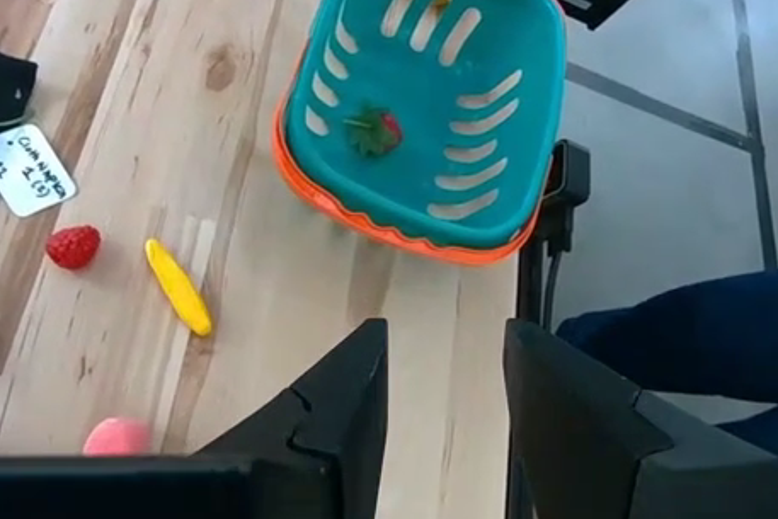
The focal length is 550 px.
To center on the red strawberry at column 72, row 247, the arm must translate left.
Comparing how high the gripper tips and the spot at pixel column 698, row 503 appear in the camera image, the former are higher.
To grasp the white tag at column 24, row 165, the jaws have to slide left.
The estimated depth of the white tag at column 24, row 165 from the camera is 32.2 centimeters.
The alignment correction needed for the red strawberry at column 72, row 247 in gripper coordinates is 19.8 centimeters left and 4.7 centimeters down.
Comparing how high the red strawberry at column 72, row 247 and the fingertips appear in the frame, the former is higher.
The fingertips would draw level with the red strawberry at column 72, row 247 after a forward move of 19.2 centimeters.
